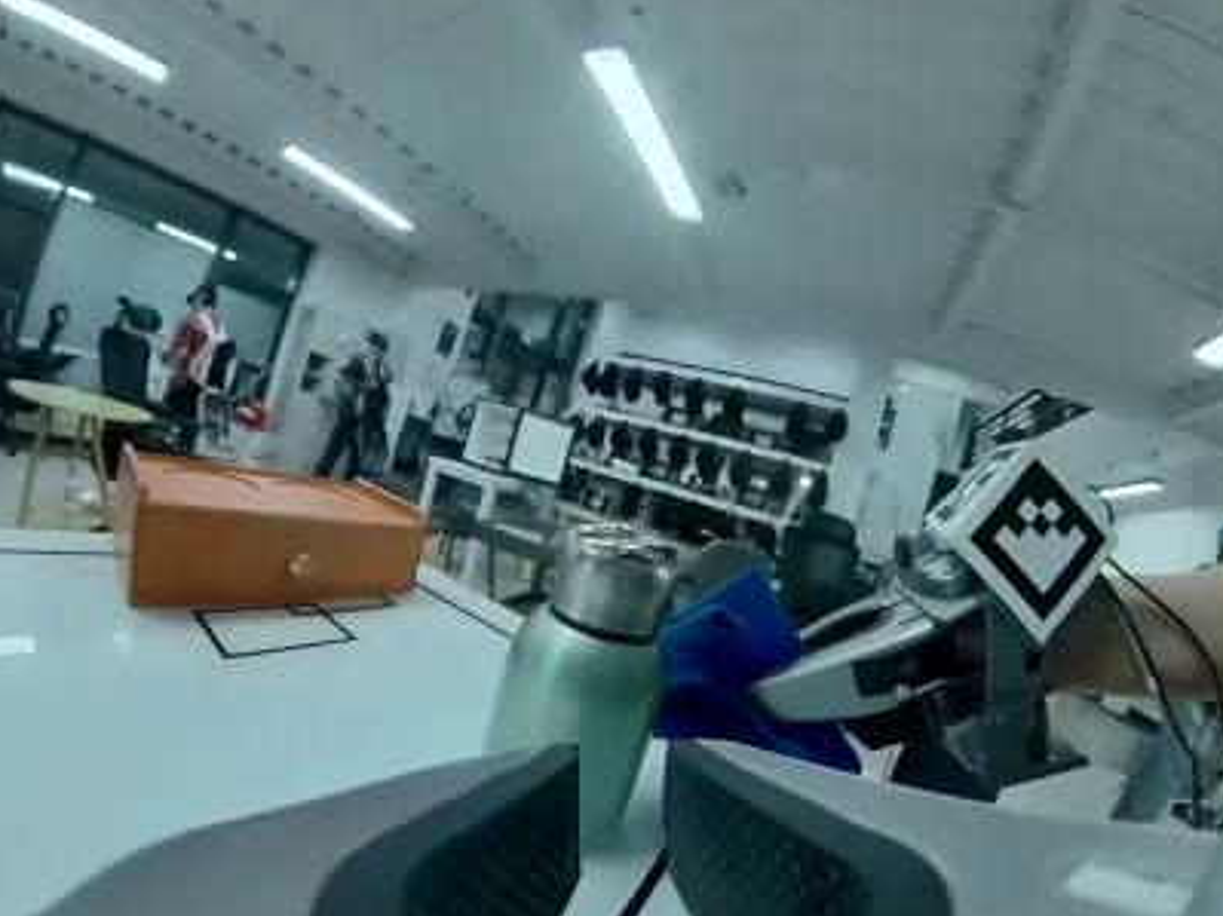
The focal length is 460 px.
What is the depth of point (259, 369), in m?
3.899
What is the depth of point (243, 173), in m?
2.931
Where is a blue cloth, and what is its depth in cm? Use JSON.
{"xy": [734, 638], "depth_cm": 21.9}
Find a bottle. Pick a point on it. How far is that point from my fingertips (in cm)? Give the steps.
Where the fingertips would meet: at (657, 724), depth: about 11.0 cm
Bottle: at (583, 666), depth: about 18.1 cm
Forward = object depth - fingertip depth = 18.1 - 11.0 = 7.1 cm
Right of the fingertips: about -2.5 cm
Down from the fingertips: about 0.9 cm
Distance = sqrt(forward^2 + right^2 + down^2) = sqrt(7.1^2 + (-2.5)^2 + 0.9^2) = 7.6 cm
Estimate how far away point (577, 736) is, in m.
0.180
